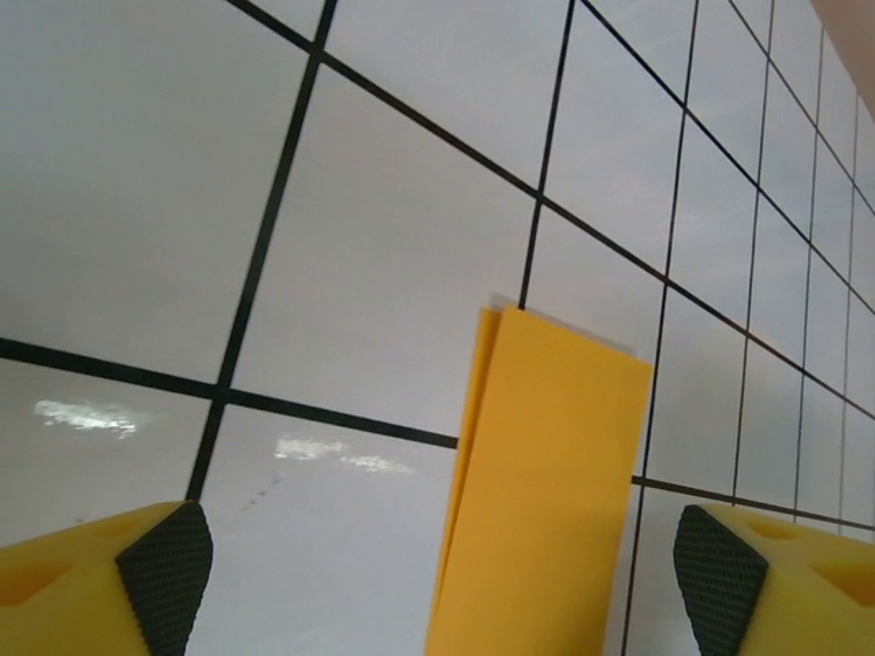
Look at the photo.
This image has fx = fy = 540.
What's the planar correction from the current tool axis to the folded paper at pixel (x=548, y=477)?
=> right by 4.2 cm, down by 7.2 cm
